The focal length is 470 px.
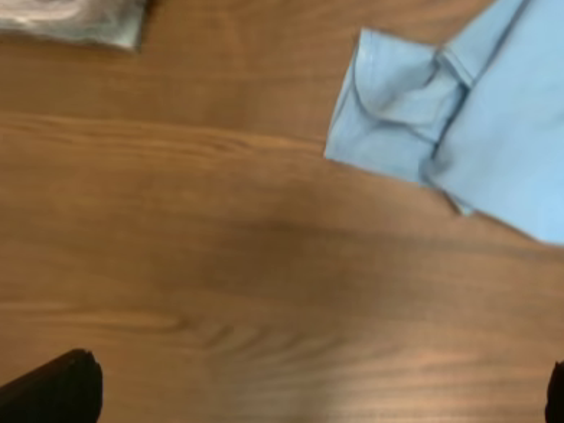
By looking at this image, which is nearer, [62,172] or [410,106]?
[410,106]

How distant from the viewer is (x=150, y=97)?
1.305 feet

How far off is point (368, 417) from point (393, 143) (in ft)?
0.74

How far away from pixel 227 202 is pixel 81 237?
5.21 inches

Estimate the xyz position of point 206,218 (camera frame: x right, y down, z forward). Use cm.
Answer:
(-6.1, 0.6, 39.6)

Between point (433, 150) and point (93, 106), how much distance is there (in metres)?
0.28

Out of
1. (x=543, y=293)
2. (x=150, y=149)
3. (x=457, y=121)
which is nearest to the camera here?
(x=457, y=121)

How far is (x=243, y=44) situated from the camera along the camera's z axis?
380 millimetres

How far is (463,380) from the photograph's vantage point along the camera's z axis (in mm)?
365

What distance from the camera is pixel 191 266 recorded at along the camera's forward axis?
40.2 cm

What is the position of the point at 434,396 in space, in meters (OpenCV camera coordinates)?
(0.125, 0.151, 0.371)

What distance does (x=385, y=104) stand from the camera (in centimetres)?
35.1

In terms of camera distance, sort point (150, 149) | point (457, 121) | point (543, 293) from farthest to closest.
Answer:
point (150, 149) → point (543, 293) → point (457, 121)

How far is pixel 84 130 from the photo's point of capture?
41.1 cm

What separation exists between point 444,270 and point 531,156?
0.355ft

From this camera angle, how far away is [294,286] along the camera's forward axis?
38.6 cm

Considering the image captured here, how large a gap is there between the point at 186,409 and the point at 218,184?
196 mm

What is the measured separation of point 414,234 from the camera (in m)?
0.36

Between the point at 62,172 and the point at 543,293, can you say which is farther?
the point at 62,172

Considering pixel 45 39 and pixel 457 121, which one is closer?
pixel 457 121

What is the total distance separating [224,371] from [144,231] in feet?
0.45

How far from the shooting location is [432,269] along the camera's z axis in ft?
1.20

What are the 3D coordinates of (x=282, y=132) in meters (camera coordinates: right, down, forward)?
(0.001, -0.064, 0.379)
